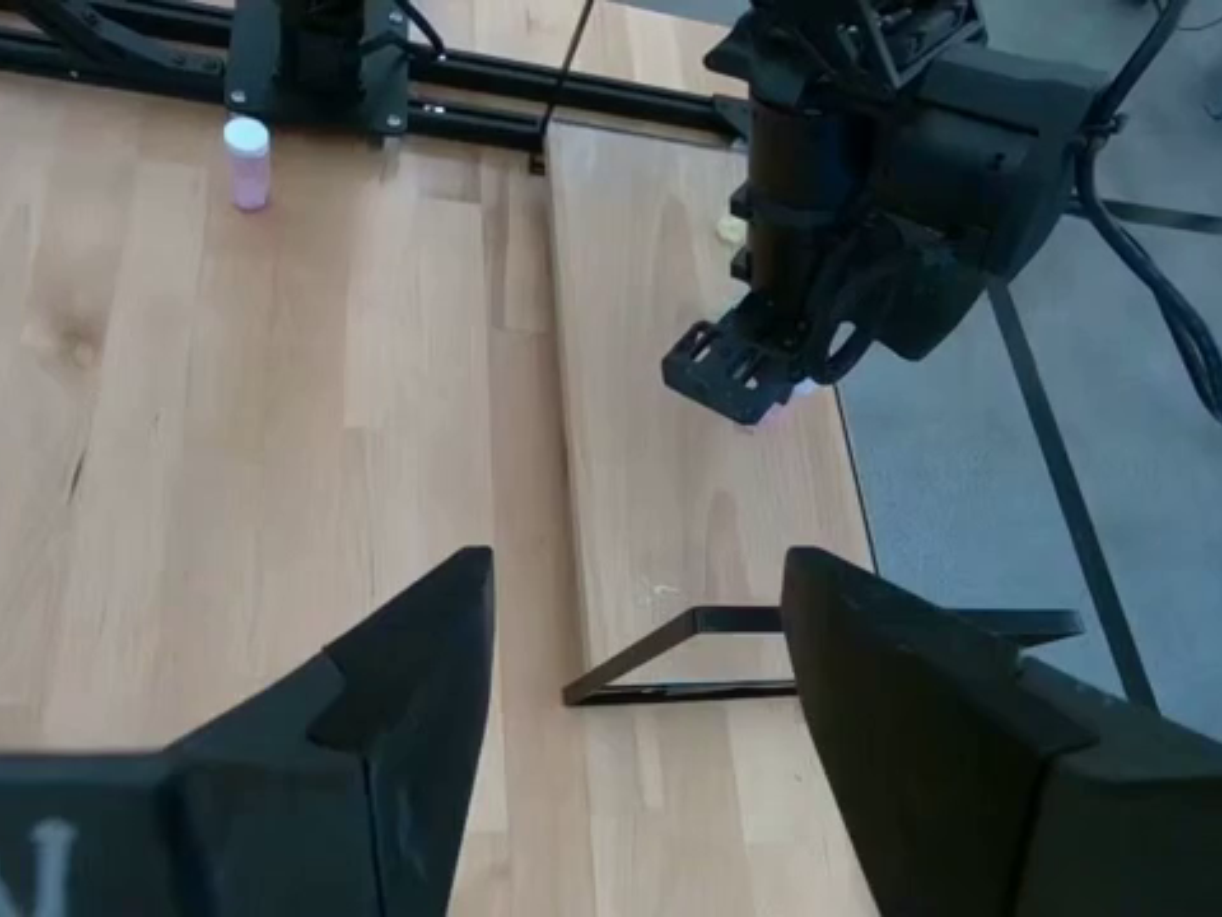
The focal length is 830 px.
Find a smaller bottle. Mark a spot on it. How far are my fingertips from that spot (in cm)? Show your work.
Where the fingertips would meet: pixel (630, 590), depth: about 10.9 cm
Smaller bottle: pixel (248, 138), depth: about 50.6 cm
Ahead = object depth - fingertip depth = 50.6 - 10.9 = 39.7 cm
Right of the fingertips: about -19.8 cm
Down from the fingertips: about -21.1 cm
Total distance = sqrt(ahead^2 + right^2 + down^2) = sqrt(39.7^2 + (-19.8)^2 + (-21.1)^2) = 49.1 cm
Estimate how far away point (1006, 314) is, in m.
1.978
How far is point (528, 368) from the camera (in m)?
0.568
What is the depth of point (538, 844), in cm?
44.6
